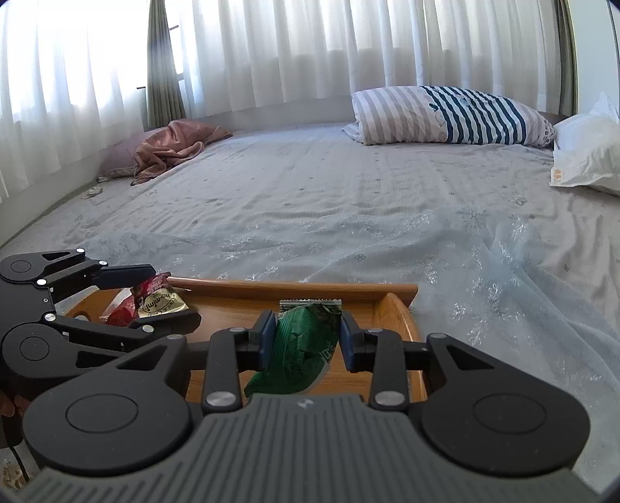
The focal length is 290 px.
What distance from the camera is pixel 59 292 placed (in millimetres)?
141

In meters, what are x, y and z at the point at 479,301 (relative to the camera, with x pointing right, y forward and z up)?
(0.172, 0.246, -0.054)

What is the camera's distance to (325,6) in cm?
107.1

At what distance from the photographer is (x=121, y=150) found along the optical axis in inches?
40.28

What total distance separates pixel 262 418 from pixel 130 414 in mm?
29

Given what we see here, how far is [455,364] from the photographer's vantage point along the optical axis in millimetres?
68

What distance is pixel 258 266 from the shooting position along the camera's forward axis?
0.346m

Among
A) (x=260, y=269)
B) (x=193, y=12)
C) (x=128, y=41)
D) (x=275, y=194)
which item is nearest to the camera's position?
(x=260, y=269)

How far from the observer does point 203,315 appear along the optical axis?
0.883 feet

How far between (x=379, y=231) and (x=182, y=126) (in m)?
1.233

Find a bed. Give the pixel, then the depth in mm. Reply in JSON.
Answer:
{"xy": [310, 213], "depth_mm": 463}

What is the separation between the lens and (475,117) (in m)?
0.885

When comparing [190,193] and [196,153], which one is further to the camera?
[196,153]

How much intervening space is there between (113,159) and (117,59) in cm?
55.1

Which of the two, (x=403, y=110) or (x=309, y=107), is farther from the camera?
(x=309, y=107)

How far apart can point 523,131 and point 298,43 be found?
1137 millimetres

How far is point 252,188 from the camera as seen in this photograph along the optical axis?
0.629 meters

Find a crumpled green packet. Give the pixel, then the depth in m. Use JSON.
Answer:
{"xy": [298, 348], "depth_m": 0.115}

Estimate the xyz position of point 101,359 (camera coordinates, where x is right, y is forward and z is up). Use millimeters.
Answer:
(-102, 109, -56)
